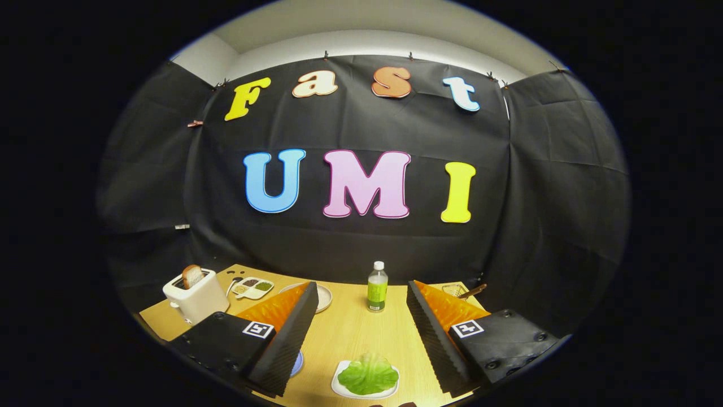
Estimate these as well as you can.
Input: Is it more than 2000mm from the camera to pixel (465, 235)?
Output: No.
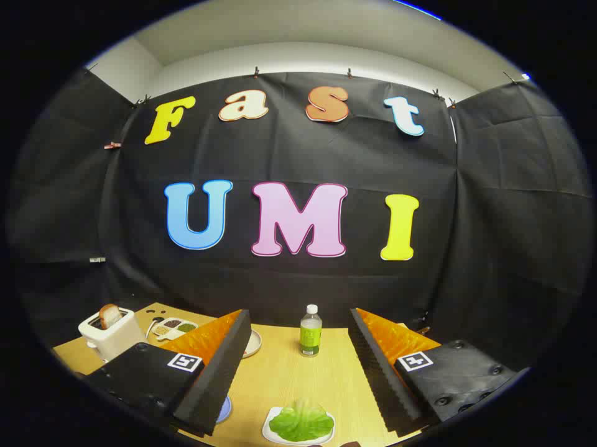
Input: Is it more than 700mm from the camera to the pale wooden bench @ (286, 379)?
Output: No.
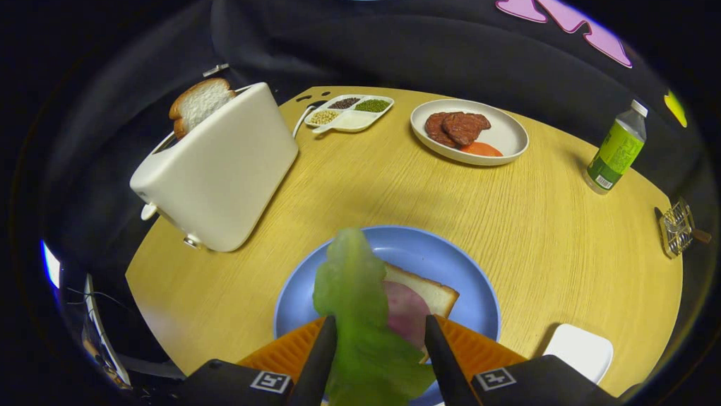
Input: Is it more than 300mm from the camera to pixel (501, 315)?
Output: No.
